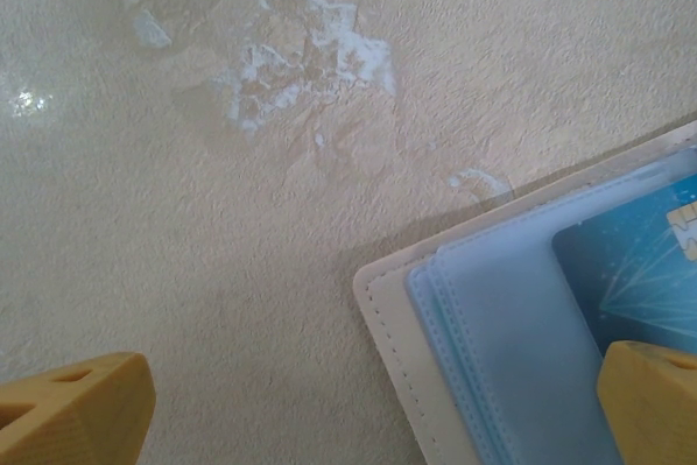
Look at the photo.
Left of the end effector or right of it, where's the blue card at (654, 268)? right
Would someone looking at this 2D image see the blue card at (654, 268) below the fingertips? no
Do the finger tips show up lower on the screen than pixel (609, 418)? no
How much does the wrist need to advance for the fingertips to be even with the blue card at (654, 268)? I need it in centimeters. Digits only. 1.0
